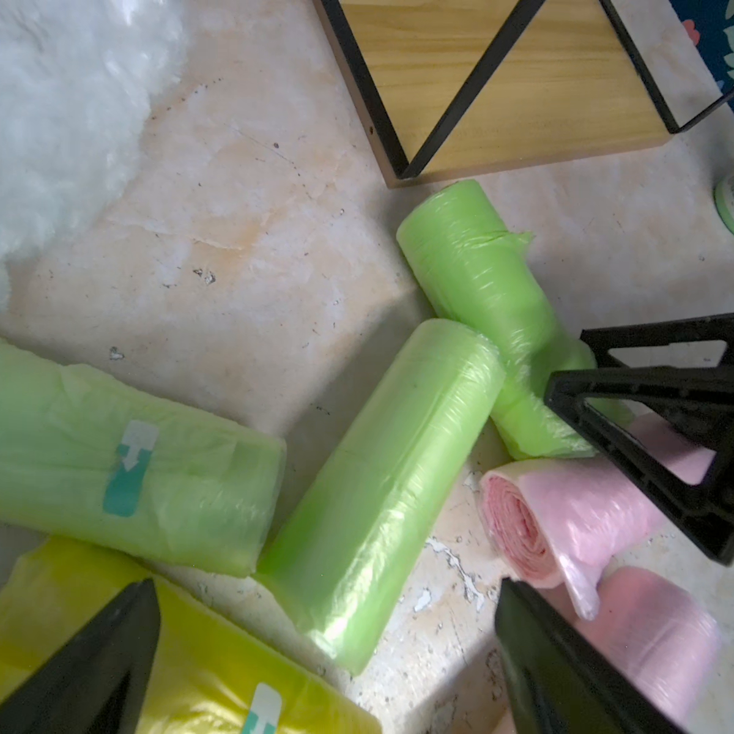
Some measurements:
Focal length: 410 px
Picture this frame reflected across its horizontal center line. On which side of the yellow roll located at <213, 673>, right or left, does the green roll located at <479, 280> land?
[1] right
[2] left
[1]
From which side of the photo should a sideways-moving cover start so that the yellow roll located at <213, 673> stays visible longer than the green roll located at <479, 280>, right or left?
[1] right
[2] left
[1]
